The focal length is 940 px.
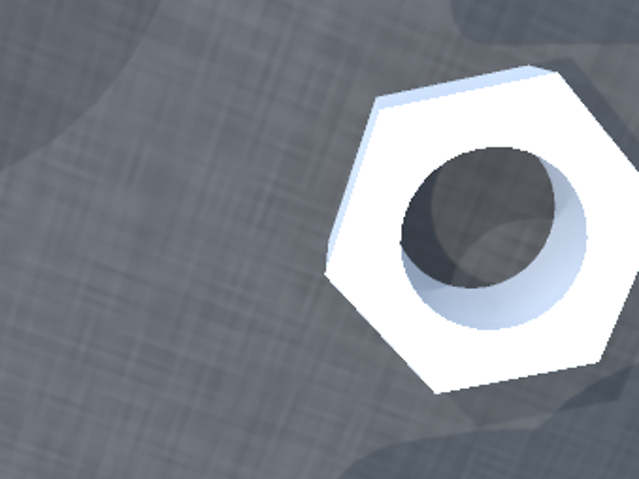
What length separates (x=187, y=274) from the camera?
0.144m

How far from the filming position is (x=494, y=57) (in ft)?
0.446

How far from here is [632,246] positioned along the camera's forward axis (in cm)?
12.0

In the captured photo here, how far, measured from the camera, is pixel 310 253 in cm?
14.3

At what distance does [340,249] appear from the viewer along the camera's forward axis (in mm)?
122

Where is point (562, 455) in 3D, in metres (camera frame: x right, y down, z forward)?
(0.039, 0.035, 0.149)

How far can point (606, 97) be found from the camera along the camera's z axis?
0.448 feet

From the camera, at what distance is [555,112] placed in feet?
0.384

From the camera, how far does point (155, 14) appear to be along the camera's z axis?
136 mm

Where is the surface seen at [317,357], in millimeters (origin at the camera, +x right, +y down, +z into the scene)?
(0, 18, 147)
